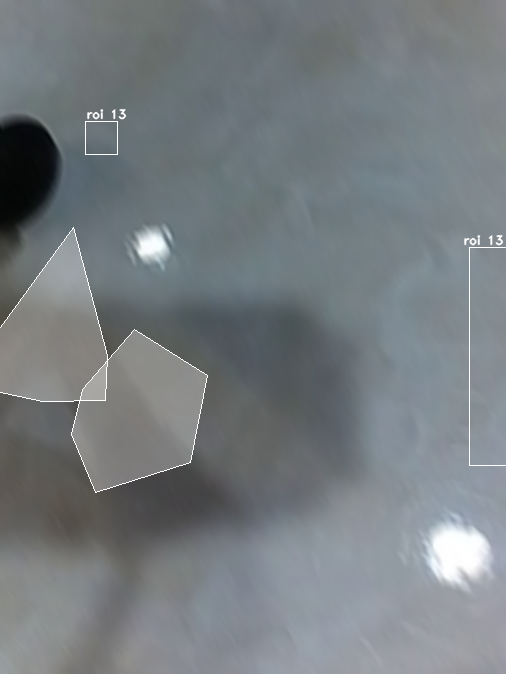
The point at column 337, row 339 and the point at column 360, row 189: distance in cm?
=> It comes to 2.9cm.
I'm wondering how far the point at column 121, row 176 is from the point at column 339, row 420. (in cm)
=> Approximately 6.3cm.
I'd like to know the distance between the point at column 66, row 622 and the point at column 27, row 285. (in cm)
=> Best guess: 6.4cm.
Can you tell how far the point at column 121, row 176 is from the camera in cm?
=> 12.3cm from the camera.
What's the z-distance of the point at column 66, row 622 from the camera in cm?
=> It's roughly 10.5cm from the lens.
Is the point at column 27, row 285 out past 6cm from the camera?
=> yes
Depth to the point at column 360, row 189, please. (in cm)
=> Roughly 11.5cm.
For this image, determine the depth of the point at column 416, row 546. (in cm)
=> Its depth is about 10.0cm.
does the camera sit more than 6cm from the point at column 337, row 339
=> yes
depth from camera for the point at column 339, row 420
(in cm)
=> It's about 10.6cm away.
